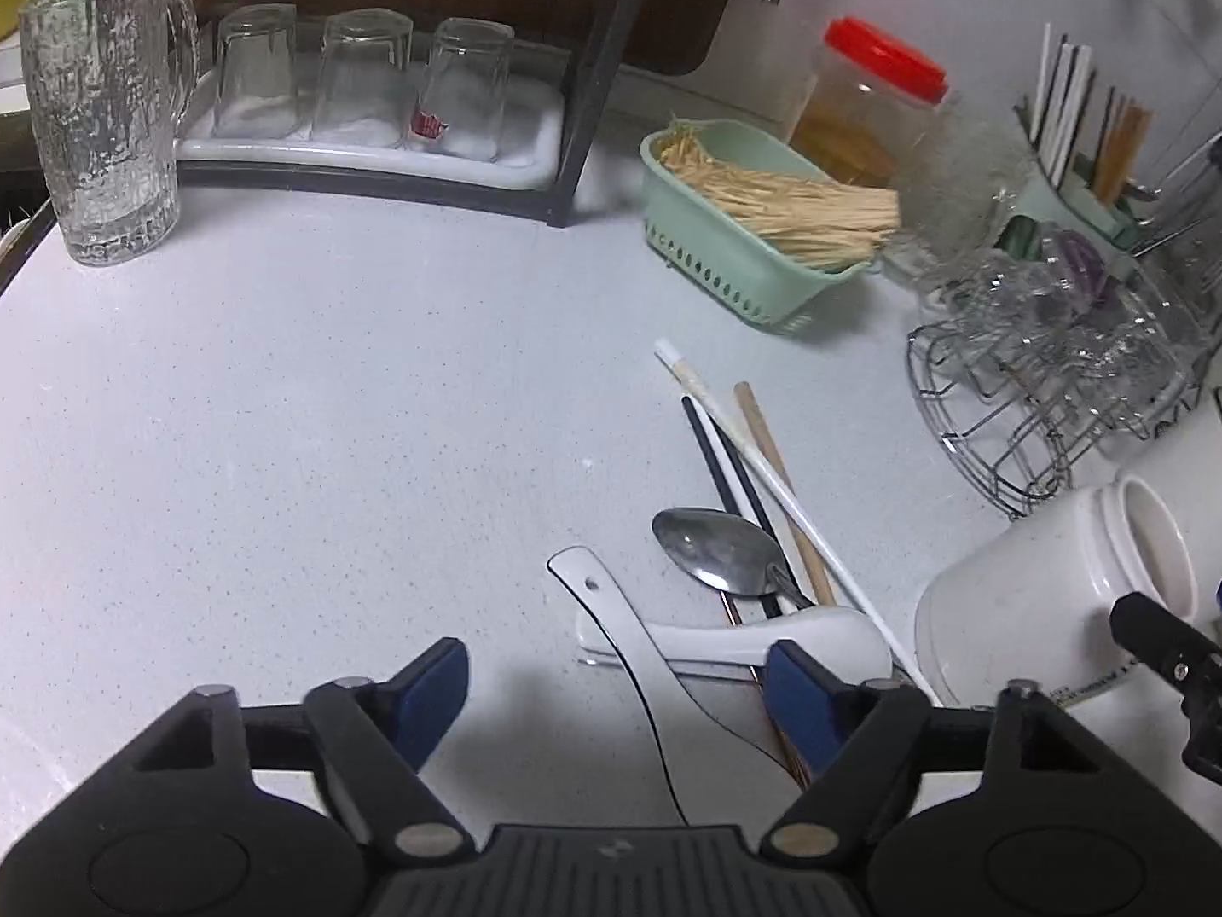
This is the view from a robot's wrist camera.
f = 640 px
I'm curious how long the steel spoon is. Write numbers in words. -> Six centimetres
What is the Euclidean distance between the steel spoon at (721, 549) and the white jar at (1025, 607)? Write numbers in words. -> Thirteen centimetres
